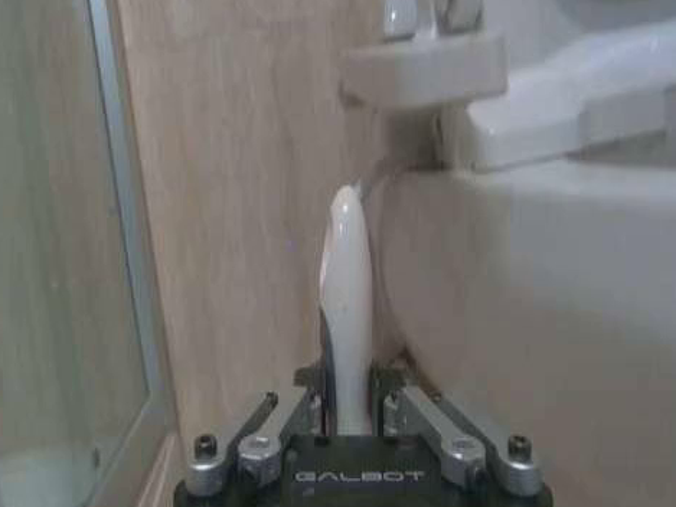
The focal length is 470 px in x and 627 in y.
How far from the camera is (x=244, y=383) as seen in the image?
2.231ft

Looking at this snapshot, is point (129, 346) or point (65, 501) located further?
point (129, 346)

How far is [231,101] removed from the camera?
666mm

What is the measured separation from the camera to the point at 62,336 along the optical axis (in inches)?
19.83

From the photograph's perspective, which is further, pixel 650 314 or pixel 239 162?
pixel 239 162

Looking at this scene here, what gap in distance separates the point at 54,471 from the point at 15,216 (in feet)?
0.63

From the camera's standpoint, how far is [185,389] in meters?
0.67

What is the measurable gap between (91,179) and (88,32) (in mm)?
151

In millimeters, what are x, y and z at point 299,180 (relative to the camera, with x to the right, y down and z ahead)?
(-59, -80, 680)

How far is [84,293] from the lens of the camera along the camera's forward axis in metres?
0.56

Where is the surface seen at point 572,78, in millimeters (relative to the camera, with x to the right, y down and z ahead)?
(207, -116, 411)

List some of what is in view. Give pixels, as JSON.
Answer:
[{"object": "toilet brush", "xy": [345, 301]}]

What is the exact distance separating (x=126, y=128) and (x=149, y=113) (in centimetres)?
3.6

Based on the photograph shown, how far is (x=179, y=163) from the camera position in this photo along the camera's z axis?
65.9 centimetres

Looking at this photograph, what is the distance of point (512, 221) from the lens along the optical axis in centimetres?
31.6

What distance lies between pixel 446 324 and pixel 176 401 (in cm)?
43.3

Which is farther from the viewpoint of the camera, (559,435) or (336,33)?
(336,33)

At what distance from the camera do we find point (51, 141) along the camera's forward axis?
1.706 ft
